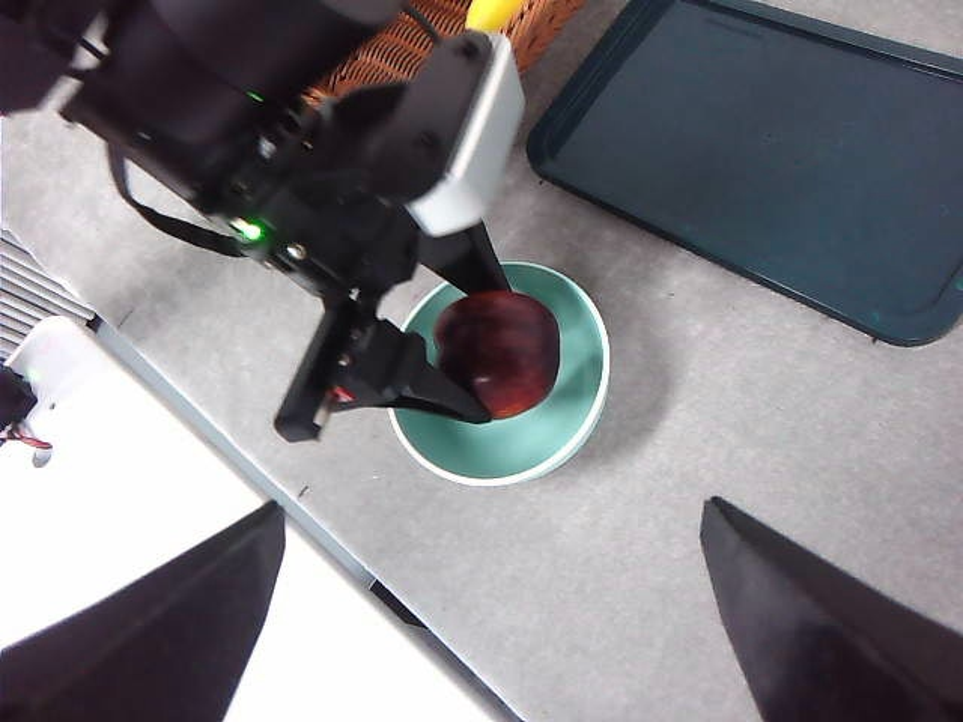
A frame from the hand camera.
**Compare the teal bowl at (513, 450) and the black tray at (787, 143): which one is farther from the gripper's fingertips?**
the black tray

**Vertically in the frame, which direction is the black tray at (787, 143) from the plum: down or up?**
up

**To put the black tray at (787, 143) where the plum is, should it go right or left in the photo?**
left

